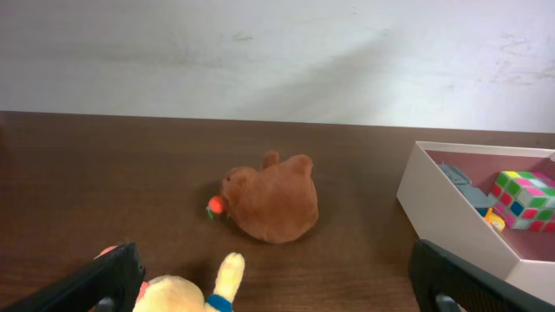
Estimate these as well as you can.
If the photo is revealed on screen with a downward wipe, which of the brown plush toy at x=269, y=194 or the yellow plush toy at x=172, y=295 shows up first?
the brown plush toy
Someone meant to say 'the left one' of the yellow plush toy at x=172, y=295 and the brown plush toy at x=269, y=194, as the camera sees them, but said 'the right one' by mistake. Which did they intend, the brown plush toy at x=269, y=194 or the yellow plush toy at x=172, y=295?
the yellow plush toy
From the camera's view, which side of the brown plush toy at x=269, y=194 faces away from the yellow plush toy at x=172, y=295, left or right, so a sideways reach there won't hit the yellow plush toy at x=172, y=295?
right
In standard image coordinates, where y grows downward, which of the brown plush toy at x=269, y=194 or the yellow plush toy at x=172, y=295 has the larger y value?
the yellow plush toy
